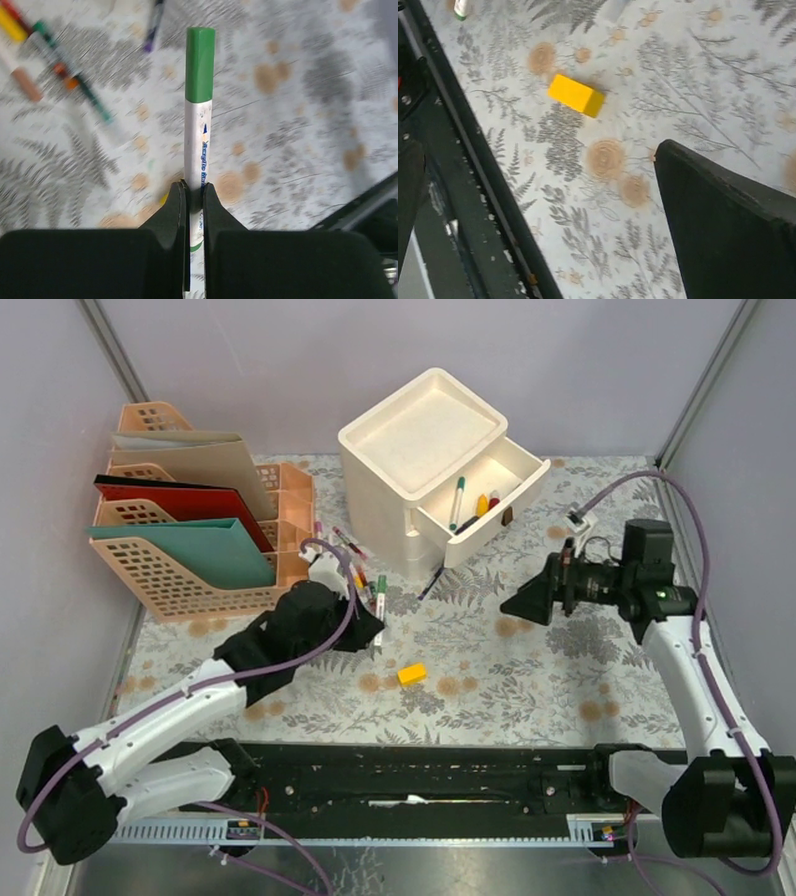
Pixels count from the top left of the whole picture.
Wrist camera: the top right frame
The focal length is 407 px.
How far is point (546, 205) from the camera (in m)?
0.411
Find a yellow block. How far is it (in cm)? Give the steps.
Location: (576, 95)
Edge pixels: (551, 82), (601, 107)
Span in the image = √((601 - 551)² + (107 - 82)²) = 56 px
Actual span ≈ 5.8 cm
Distance = focal length × actual span / span in the image = 407 × 5.8 / 56 = 42.2 cm
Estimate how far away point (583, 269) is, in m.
0.368
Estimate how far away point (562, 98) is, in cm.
40.3
